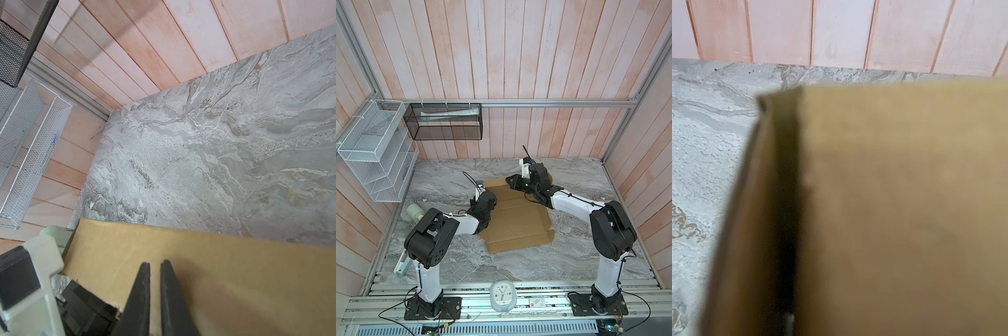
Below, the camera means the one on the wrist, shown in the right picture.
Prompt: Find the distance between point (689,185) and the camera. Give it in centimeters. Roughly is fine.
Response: about 23cm

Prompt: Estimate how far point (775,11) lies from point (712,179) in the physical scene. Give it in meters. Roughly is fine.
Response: about 0.20m

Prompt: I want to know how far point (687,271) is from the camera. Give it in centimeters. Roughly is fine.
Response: about 18cm

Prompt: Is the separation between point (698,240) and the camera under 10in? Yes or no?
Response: yes

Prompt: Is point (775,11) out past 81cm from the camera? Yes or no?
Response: no

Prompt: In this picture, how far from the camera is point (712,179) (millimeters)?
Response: about 233mm

